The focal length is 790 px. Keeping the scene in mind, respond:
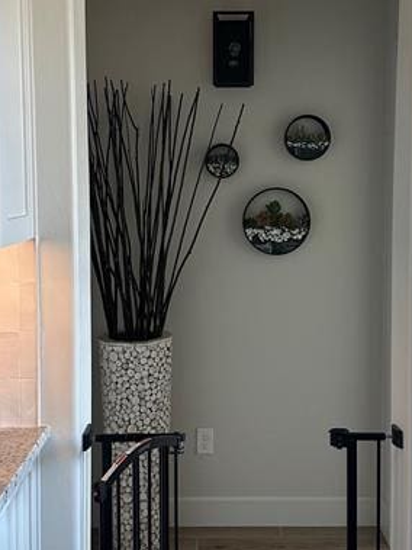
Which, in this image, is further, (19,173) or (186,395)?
(186,395)

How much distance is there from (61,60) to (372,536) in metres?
2.55

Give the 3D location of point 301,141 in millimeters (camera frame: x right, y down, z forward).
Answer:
(412, -580, 3374)

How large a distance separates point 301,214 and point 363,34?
830 millimetres

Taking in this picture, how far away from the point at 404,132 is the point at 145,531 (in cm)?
196

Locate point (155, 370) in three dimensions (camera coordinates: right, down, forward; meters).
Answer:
(-0.20, 0.38, 3.17)

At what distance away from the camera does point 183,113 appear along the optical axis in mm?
3374

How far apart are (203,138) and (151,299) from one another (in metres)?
0.74

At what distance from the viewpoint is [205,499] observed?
3603 mm

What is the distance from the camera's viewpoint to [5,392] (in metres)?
2.11

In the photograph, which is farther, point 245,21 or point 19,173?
point 245,21

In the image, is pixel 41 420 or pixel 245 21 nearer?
pixel 41 420

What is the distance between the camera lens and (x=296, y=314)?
11.4 ft

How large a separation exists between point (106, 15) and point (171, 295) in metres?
1.25

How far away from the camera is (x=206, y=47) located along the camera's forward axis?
11.0ft

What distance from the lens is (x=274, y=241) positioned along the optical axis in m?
3.43

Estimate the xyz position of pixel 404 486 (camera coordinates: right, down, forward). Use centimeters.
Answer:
(54, 58, 217)

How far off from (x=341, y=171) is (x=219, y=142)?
1.80 feet

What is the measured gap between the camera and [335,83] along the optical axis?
3375 millimetres

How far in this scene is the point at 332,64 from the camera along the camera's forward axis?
3366 millimetres

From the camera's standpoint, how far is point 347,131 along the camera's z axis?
3.40 metres
